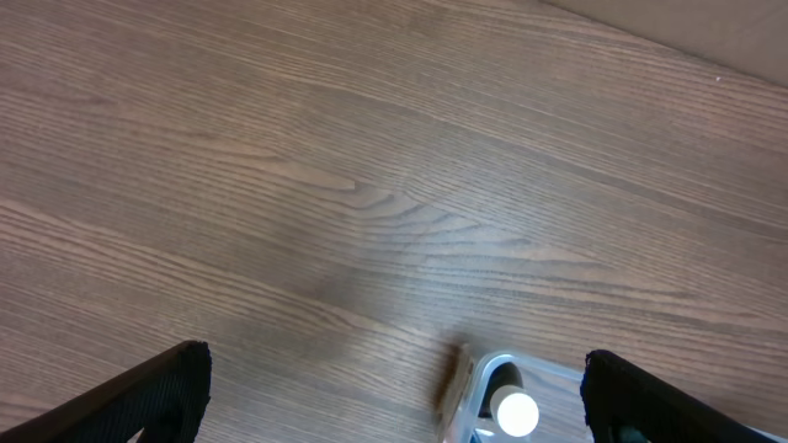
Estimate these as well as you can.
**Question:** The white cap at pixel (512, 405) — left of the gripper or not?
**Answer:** no

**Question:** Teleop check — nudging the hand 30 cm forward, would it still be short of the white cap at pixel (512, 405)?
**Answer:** no

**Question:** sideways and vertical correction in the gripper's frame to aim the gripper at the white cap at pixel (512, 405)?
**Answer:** right by 8.2 cm, down by 16.5 cm

